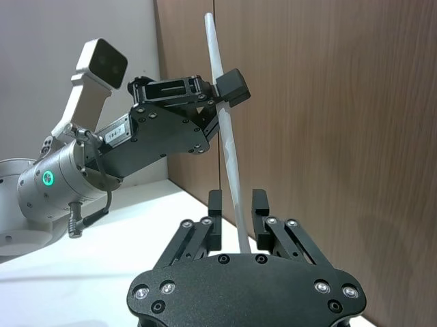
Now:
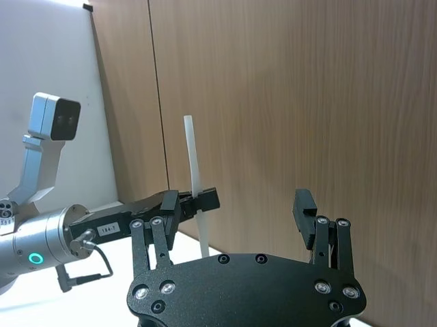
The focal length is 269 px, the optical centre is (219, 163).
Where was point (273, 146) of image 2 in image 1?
[353, 138]
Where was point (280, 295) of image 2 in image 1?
on the gripper
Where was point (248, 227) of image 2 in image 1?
[307, 230]
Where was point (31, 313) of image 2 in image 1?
[74, 286]
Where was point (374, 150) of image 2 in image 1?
out of view
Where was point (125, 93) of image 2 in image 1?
[181, 67]
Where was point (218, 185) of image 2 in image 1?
[276, 177]
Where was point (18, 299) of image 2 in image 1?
[65, 269]
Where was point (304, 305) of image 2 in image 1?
on the gripper
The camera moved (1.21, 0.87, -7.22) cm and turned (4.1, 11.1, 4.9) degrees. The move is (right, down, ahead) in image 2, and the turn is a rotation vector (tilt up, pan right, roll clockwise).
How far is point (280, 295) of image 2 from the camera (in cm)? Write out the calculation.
Same point in image 1: it moves with the camera, so can't triangulate
Estimated depth ≈ 10.2 cm
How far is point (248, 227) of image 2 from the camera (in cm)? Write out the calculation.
Same point in image 1: (307, 230)
Lens distortion: small
With the camera's turn undone = (307, 230) rotated by (-4.1, -11.1, -4.9) degrees = (259, 242)
Parallax in y = 242 - 227 = 15 px
Pixels from centre = 242 - 163 = 79 px
Depth = (focal length · move down - pixels from centre · move ahead) / parallax = (269 · 0.87 - 79 · (-7.22)) / 15 = (234.03 - (-570.38)) / 15 = 804.41 / 15 = 53.6 cm
